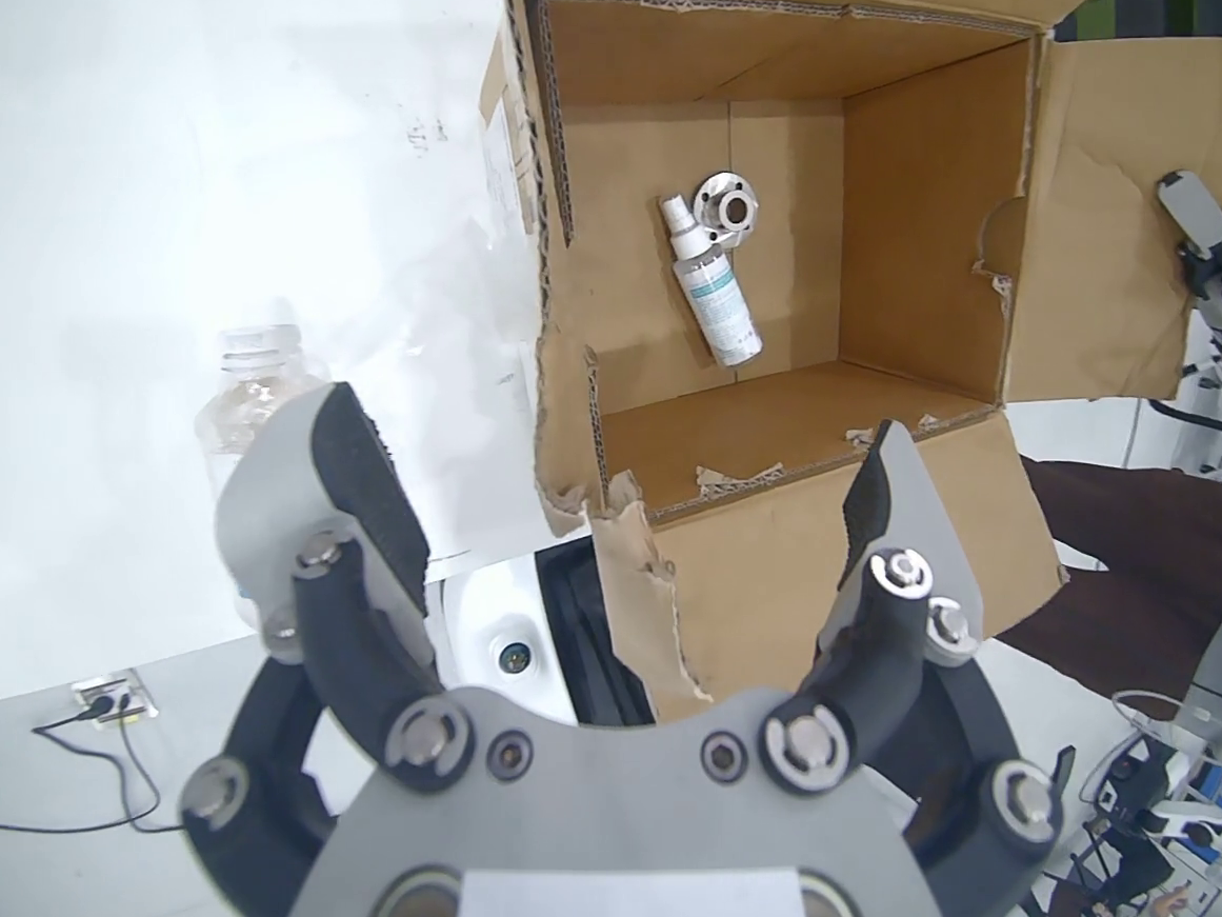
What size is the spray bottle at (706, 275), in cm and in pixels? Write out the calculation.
True span ≈ 12.9 cm
Opposite edges: (670, 197), (746, 362)
Span in pixels = √((746 − 670)² + (362 − 197)²) = 182 px
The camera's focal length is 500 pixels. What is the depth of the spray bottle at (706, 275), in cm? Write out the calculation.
Distance from the camera = focal length × true span ÷ span in pixels = 500 × 12.9 ÷ 182 = 35.4 cm
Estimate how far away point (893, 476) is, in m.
0.106
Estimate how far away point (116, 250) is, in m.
0.268
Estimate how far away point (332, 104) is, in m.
0.292
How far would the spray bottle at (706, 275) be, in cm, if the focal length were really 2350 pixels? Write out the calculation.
Distance from the camera = focal length × true span ÷ span in pixels = 2350 × 12.9 ÷ 182 = 166.6 cm
